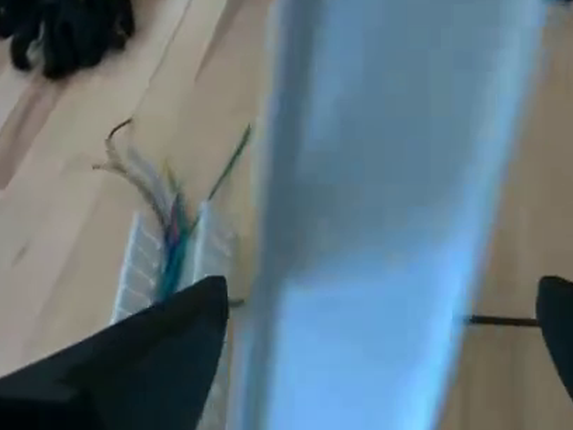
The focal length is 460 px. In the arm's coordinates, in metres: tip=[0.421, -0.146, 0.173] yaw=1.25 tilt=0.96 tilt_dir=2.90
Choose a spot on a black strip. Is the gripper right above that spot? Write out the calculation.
Black strip: pixel (478, 319)
Spot straight below the gripper: (398, 428)
Gap right in the image ≈ 0.053 m
Gap up in the image ≈ 0.061 m
Image right, in the arm's axes = (cos(yaw), sin(yaw)) = (cos(1.25), sin(1.25)) = (0.315, 0.949)
Image up, in the arm's axes = (-sin(yaw), cos(yaw)) = (-0.949, 0.315)
Move = gap right × image right + gap up × image up = 0.053 × (0.315, 0.949) + 0.061 × (-0.949, 0.315) = (-0.041, 0.070) m
Target = tip + move = (0.421, -0.146) + (-0.041, 0.070) = (0.380, -0.076) m
Distance to move = √((-0.041)² + 0.070²) = 0.081 m
Lined up (within 0.02 m)? 0.081 ≥ 0.02, so no
